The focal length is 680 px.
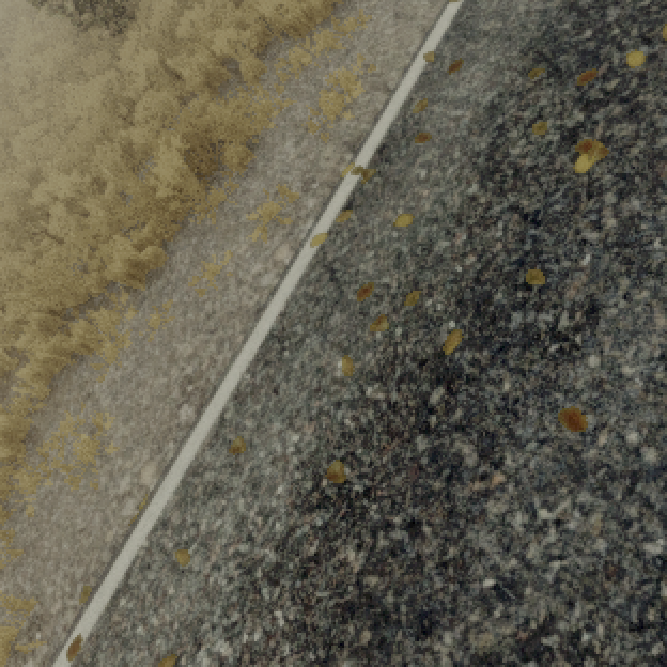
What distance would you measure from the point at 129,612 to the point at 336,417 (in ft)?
6.04

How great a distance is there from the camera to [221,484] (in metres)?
4.74

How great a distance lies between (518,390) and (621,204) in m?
1.22

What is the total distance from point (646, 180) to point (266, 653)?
131 inches

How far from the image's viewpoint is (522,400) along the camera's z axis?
3708 millimetres

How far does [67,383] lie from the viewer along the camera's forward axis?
21.7ft

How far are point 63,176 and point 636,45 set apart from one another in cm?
664

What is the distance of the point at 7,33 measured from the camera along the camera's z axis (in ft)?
44.2

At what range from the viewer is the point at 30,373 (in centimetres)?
667

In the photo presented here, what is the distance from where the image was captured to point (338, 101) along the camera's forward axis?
6026 mm

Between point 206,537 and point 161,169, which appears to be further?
point 161,169

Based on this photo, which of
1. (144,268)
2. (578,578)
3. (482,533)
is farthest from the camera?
(144,268)

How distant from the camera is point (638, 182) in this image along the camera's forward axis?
12.6ft

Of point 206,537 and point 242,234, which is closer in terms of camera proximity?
point 206,537

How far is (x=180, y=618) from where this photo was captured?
4.44 m

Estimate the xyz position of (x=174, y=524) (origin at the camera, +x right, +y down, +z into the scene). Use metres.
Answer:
(-1.06, 1.22, 4.84)

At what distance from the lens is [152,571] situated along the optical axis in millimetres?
4762

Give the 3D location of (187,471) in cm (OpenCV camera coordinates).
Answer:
(-102, 91, 500)

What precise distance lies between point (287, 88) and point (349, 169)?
1960mm

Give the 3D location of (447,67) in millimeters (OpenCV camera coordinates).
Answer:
(935, -2190, 5302)

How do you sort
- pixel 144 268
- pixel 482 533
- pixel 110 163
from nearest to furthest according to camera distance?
1. pixel 482 533
2. pixel 144 268
3. pixel 110 163

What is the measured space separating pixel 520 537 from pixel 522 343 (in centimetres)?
100
